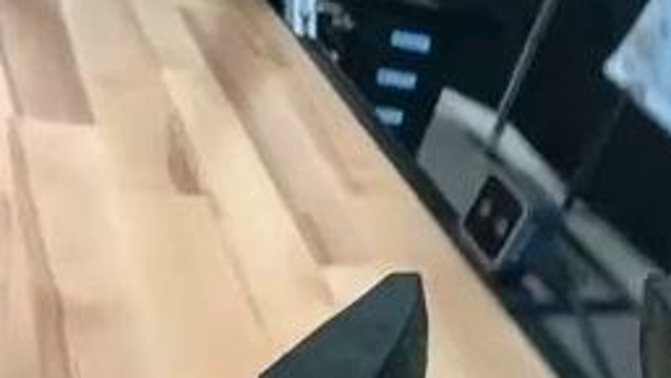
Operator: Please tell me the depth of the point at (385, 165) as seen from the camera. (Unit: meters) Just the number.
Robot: 0.555
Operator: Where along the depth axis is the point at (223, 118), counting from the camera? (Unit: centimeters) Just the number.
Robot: 53.9
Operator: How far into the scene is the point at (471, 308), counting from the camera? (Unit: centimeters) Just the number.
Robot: 43.7
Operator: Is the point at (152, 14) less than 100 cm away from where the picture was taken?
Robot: yes
